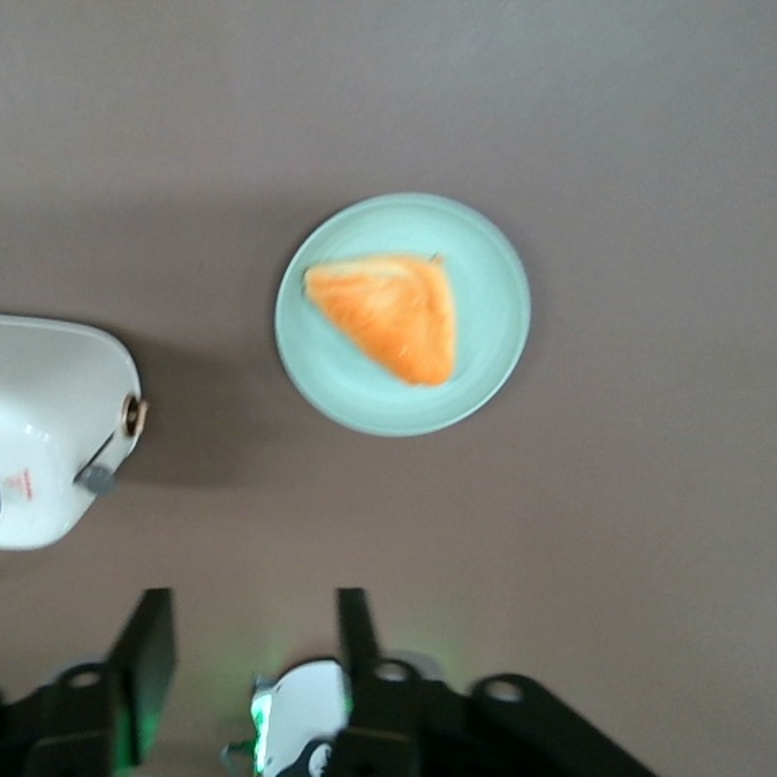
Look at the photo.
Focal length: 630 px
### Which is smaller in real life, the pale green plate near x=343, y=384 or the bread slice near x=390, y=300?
The bread slice

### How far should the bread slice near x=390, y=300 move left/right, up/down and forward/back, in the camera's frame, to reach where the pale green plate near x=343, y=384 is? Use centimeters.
Left: 3.1cm, down: 6.3cm and forward: 6.9cm

